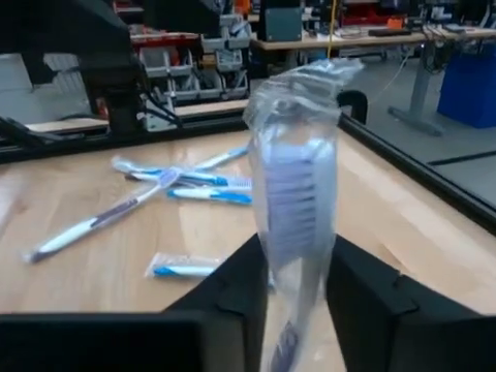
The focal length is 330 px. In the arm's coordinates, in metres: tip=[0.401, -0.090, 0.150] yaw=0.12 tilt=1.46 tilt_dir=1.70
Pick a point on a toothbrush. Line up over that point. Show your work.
Toothbrush: at (107, 217)
Spot straight below the gripper: (294, 243)
Gap right in the image ≈ -0.188 m
Gap up in the image ≈ 0.225 m
Image right, in the arm's axes = (cos(yaw), sin(yaw)) = (cos(0.12), sin(0.12)) = (0.993, 0.120)
Image up, in the arm's axes = (-sin(yaw), cos(yaw)) = (-0.120, 0.993)
Move = gap right × image right + gap up × image up = -0.188 × (0.993, 0.120) + 0.225 × (-0.120, 0.993) = (-0.214, 0.201) m
Target = tip + move = (0.401, -0.090) + (-0.214, 0.201) = (0.187, 0.111) m
Distance to move = √((-0.214)² + 0.201²) = 0.294 m
Lined up before the move (within 0.02 m)? 0.294 ≥ 0.02, so no
